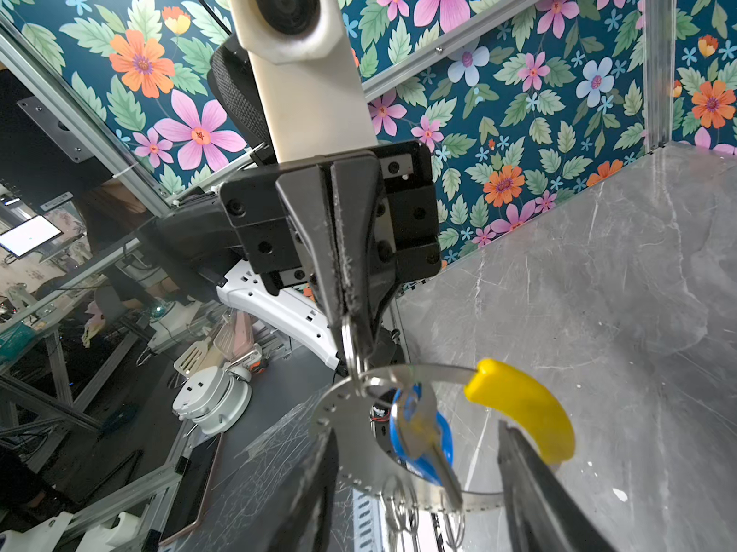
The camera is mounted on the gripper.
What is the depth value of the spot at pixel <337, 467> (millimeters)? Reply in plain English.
82 mm from the camera.

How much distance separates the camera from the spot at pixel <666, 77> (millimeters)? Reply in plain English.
Maybe 564 mm.

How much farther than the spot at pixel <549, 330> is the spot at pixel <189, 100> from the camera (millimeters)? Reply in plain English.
By about 130 mm.

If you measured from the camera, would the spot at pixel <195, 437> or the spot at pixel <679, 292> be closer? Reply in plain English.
That would be the spot at pixel <679, 292>.

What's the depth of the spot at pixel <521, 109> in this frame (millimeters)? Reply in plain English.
Close to 623 mm.

